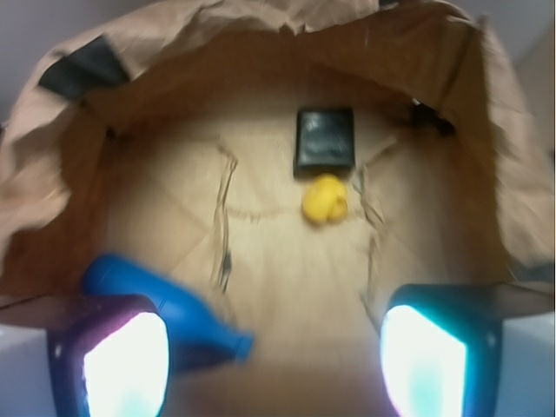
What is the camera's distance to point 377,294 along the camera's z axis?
0.197m

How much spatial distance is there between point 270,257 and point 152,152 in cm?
12.5

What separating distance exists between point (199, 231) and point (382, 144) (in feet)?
0.511

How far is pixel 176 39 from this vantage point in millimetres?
134

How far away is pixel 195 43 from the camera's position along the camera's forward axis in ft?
0.466

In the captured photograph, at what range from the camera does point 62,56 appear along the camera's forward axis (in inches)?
4.64

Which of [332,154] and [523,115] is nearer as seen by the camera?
[523,115]

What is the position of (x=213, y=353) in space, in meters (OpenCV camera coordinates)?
(-0.029, 0.079, 0.159)

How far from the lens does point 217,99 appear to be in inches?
8.57

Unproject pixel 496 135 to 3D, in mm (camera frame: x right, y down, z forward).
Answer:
(97, -32, 112)

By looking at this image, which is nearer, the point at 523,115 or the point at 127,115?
the point at 523,115

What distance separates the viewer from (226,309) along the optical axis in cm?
19.9

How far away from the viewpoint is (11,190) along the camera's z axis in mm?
118

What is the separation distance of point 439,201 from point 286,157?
0.119 meters

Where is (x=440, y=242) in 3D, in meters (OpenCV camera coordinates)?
(0.128, 0.022, 0.202)

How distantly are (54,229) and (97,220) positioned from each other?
8.6cm

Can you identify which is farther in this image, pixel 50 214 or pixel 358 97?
pixel 358 97

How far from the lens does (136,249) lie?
20.9 cm

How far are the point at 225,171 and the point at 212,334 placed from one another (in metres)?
0.117

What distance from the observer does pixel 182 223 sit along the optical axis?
0.699 ft

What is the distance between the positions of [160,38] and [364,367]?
0.227m
